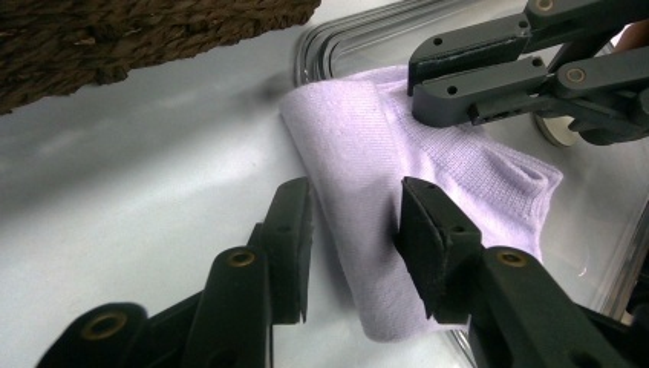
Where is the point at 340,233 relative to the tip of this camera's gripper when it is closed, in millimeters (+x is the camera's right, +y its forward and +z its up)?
(-5, -11, -8)

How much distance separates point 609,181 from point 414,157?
0.656 feet

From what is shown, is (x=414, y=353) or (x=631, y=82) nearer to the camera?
(x=631, y=82)

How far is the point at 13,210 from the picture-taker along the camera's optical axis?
8.2cm

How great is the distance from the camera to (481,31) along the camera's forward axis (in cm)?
10.8

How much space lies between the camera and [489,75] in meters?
0.105

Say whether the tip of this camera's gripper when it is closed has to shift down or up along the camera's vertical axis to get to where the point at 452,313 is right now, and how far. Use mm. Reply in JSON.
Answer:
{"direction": "down", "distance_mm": 20}

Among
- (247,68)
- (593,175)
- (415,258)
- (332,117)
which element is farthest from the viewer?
(593,175)

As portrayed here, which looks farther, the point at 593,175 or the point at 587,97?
the point at 593,175

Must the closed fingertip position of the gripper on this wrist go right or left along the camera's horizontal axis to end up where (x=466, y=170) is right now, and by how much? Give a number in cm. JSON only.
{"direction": "right", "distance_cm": 3.6}

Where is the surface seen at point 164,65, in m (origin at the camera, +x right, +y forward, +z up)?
(-0.053, 0.109, 0.039)

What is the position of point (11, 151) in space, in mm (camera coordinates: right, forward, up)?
(-81, 86, 9)

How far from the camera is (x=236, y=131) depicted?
0.115 m

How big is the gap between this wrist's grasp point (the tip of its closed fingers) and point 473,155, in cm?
4.6

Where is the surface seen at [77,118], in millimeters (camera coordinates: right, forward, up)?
(-71, 94, 19)

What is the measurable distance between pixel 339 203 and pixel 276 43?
0.073 m

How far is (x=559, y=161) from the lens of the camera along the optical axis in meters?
0.201

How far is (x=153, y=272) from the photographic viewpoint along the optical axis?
9.2cm

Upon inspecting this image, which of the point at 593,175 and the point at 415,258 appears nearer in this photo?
the point at 415,258

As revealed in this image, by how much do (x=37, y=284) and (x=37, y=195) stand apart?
0.023 metres

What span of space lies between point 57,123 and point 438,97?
0.113 metres

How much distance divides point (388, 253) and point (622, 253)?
0.669 feet

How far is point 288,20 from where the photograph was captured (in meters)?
0.130

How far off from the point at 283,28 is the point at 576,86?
104 mm

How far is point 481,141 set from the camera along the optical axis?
0.121 meters

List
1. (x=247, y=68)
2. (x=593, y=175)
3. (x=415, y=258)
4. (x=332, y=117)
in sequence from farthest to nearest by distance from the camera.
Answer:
(x=593, y=175) → (x=247, y=68) → (x=332, y=117) → (x=415, y=258)

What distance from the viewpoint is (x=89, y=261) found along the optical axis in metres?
0.086
